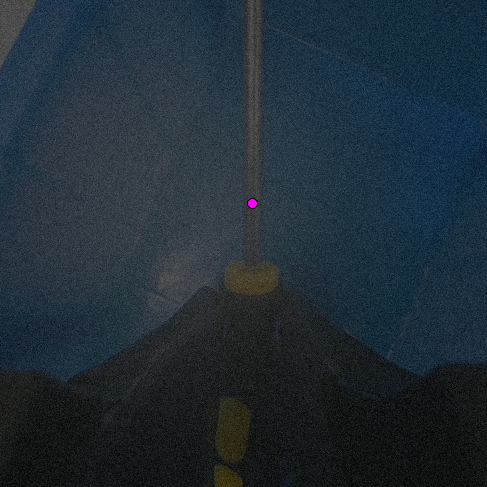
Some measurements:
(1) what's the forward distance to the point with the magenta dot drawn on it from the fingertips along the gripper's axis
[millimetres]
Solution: 8 mm
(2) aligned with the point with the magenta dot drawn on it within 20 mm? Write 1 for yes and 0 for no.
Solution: 0
